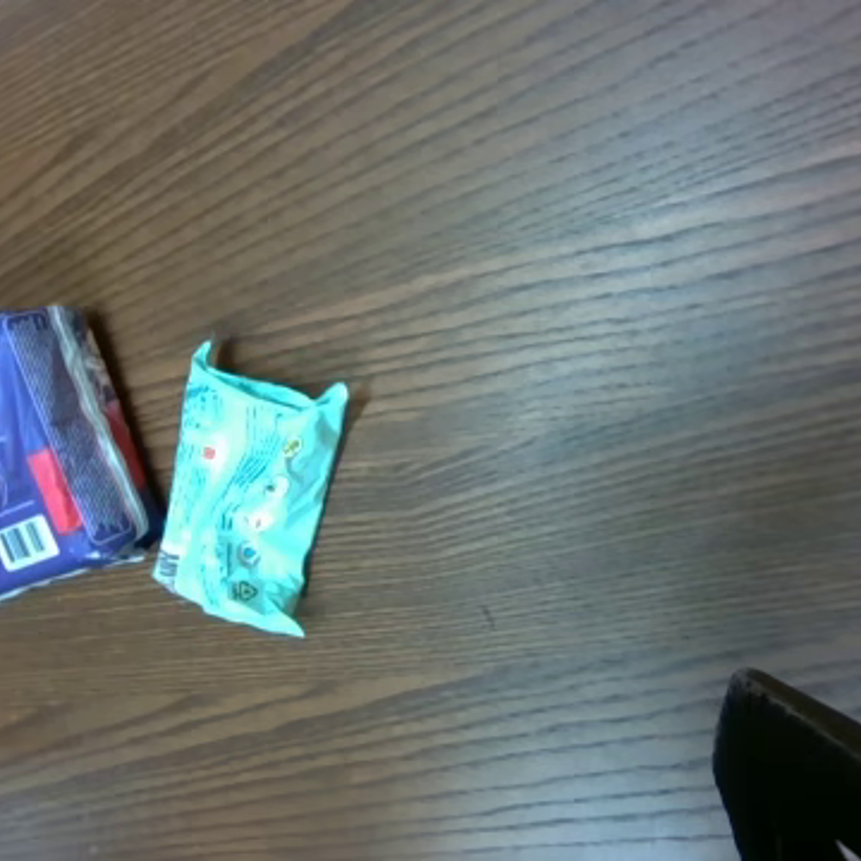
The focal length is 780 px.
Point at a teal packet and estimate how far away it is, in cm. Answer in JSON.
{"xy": [261, 431], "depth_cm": 32.4}
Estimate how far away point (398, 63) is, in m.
0.31
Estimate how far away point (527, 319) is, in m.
0.30
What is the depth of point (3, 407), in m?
0.34
